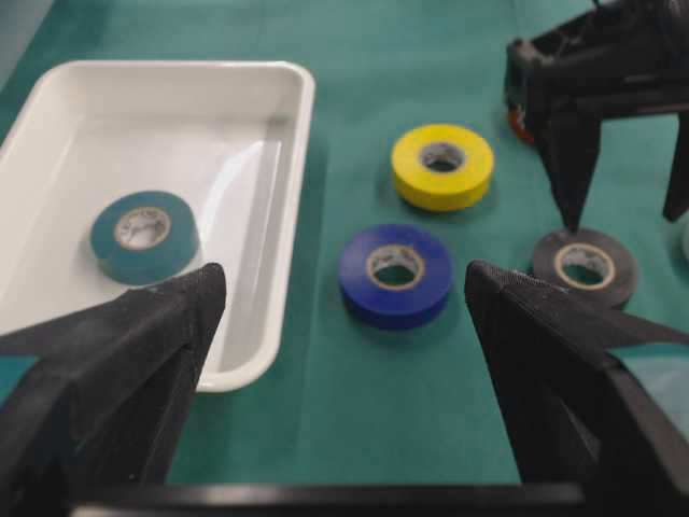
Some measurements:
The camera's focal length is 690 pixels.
Point to a blue tape.
x=396, y=273
Depth of the case at x=290, y=215 from the viewer? I need it in cm. Tell me briefly.
The camera is 45.1 cm from the case at x=290, y=215.
Say whether the spot at pixel x=535, y=153 is located less than 100 cm from the camera that shot this. Yes or no?
Yes
